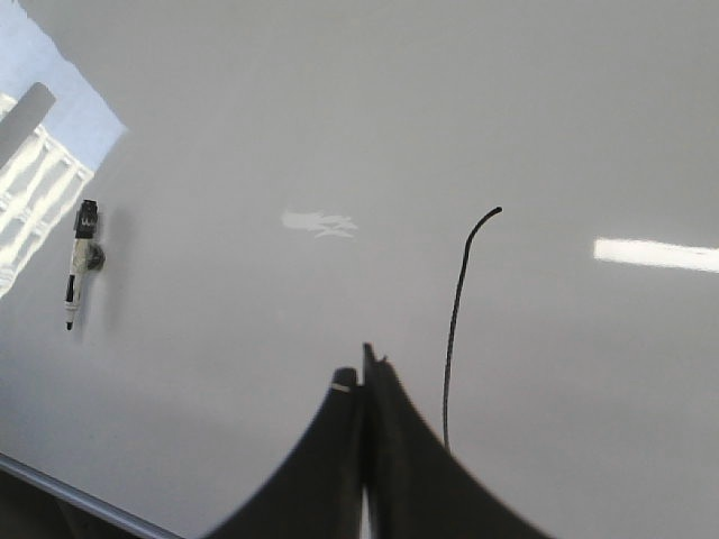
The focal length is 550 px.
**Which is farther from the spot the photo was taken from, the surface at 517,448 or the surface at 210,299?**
The surface at 210,299.

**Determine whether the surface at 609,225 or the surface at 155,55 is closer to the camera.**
The surface at 609,225.

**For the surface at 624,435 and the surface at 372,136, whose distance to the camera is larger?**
The surface at 372,136.

